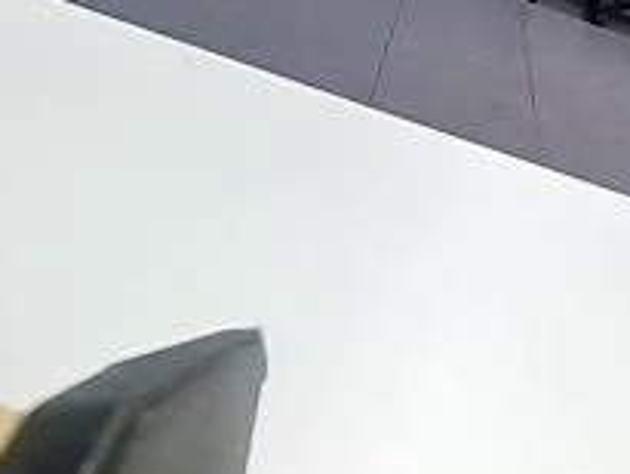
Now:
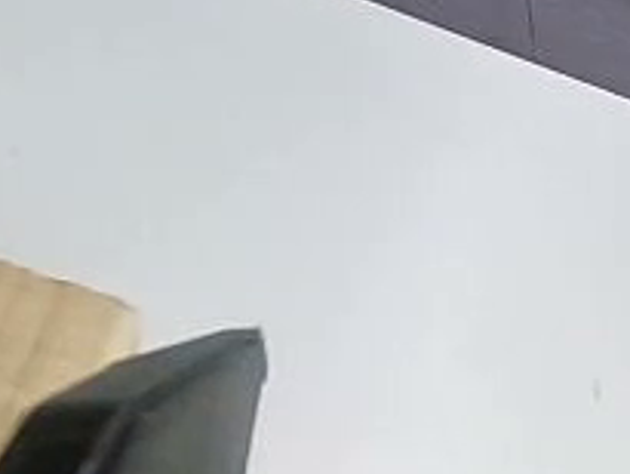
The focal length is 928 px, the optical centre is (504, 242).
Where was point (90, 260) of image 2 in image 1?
hidden
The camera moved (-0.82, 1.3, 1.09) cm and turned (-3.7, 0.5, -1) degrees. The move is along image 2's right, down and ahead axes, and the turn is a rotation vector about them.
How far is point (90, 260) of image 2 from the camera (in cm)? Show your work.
Same point in image 1: hidden, so can't triangulate
Depth by eye: about 19.8 cm
